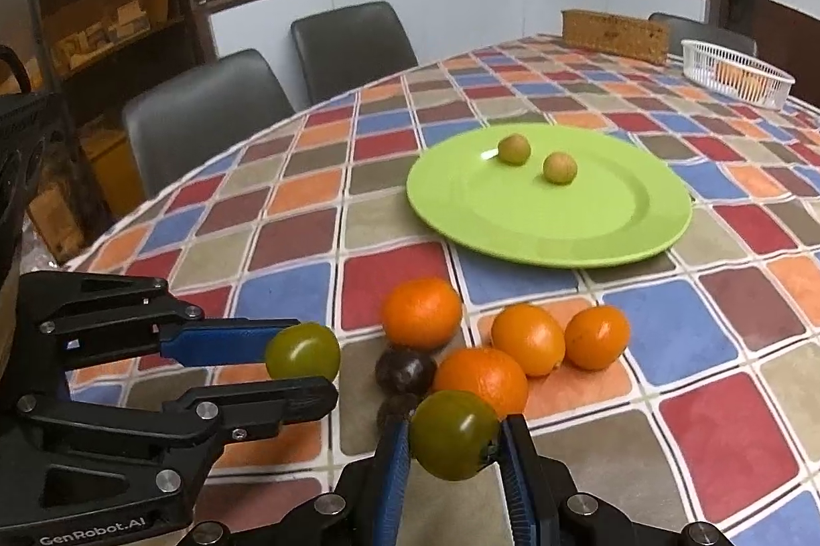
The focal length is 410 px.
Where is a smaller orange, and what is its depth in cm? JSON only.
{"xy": [599, 332], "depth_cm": 18.4}
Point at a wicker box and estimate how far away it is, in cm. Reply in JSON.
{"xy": [609, 33], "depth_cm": 73.5}
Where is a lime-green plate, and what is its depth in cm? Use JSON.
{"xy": [624, 209], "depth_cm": 28.9}
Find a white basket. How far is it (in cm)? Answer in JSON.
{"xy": [721, 69], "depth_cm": 55.7}
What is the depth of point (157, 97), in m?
0.625
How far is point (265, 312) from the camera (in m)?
0.244
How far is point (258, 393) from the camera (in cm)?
11.7
